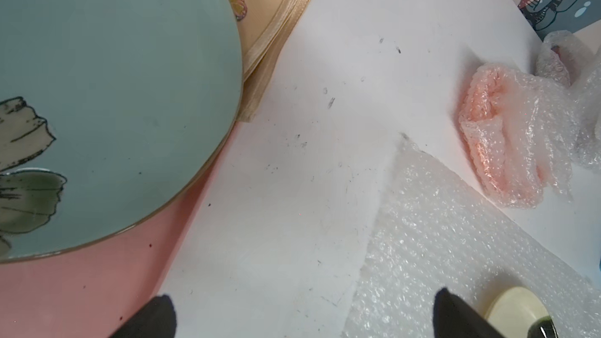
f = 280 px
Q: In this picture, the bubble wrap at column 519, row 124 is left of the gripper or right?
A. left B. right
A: B
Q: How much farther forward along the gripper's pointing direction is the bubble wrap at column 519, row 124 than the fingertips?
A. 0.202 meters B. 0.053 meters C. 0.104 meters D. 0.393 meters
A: A
